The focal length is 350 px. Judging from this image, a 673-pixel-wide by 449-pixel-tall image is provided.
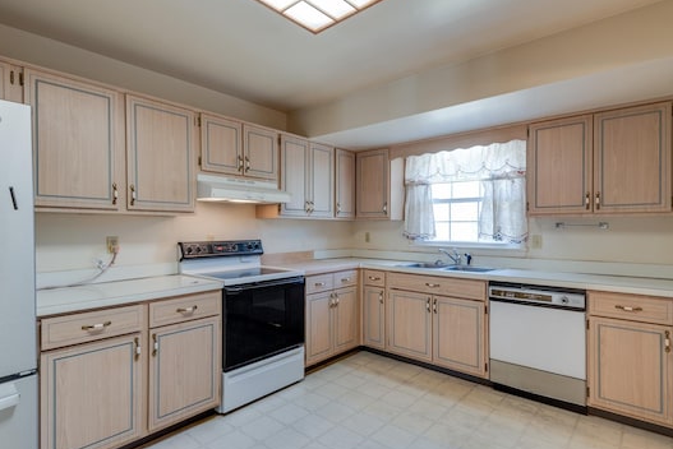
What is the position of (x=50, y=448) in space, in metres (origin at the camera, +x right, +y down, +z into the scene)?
(-1.40, 1.09, 1.64)

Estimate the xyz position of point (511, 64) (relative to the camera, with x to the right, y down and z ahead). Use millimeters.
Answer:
(1140, -1044, 2400)

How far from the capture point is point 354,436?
2158mm

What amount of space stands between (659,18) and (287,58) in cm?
214

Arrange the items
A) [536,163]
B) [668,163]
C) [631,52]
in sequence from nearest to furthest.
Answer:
[631,52], [668,163], [536,163]

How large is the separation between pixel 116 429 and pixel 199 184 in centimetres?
162

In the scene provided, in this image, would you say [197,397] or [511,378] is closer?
[197,397]

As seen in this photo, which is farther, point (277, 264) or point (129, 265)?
point (277, 264)

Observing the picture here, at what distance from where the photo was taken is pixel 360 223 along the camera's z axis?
441 centimetres

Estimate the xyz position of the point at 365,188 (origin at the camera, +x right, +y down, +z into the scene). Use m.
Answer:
(0.33, -0.41, 4.07)

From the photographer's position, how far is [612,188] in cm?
263

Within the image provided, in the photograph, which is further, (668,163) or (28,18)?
(668,163)

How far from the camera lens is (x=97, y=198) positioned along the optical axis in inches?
82.5

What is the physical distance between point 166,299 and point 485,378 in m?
2.49

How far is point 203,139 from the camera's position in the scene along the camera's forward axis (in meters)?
2.65

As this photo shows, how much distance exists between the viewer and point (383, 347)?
345 cm

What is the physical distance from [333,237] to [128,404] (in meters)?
2.77

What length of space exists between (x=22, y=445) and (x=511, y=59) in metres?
3.25

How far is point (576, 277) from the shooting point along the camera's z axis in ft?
8.79

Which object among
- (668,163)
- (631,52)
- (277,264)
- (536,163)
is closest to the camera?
(631,52)

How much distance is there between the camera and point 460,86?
2.61 metres

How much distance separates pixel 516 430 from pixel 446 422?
428 millimetres

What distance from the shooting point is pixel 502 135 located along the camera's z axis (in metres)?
3.21
